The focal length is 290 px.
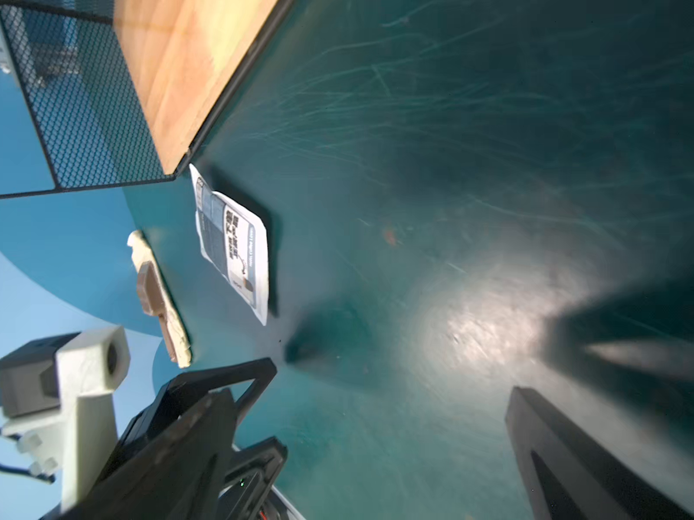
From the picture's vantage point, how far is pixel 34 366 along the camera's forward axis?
162 millimetres

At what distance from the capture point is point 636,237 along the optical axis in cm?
7.5

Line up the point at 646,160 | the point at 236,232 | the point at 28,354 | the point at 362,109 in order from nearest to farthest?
1. the point at 646,160
2. the point at 362,109
3. the point at 28,354
4. the point at 236,232

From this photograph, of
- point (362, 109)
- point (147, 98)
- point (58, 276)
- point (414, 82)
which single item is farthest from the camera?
point (58, 276)

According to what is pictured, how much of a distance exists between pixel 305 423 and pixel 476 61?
0.912 ft

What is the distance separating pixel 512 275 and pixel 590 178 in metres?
0.037

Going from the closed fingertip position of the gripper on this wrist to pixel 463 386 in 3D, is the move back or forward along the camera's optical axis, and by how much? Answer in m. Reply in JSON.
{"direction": "forward", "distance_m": 0.036}

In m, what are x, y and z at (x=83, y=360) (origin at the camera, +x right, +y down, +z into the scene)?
(-0.143, 0.051, 0.169)

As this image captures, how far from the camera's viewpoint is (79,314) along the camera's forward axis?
60.4cm

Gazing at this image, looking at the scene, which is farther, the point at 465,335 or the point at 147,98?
the point at 147,98

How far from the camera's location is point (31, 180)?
576 mm

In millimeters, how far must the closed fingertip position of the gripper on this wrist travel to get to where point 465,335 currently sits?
52

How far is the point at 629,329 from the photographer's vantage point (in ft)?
0.270

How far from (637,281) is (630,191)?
24 millimetres

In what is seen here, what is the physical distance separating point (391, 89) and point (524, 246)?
76 millimetres

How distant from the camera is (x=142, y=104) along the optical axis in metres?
0.306

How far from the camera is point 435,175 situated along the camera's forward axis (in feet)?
0.368

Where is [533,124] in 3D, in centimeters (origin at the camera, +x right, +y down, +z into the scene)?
(5.7, -3.9, 8.4)

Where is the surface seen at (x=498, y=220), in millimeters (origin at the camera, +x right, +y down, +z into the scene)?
(54, -13, 100)

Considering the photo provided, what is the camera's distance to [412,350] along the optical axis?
0.148 meters

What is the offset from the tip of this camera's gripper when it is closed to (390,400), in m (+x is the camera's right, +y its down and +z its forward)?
(0.015, 0.029, 0.077)

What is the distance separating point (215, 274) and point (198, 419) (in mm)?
270

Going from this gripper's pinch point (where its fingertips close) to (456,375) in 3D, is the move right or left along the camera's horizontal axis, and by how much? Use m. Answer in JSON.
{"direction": "right", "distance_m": 0.040}

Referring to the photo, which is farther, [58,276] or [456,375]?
[58,276]

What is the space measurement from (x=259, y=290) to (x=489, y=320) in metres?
0.186

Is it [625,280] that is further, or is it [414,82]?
[414,82]

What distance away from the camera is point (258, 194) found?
216 millimetres
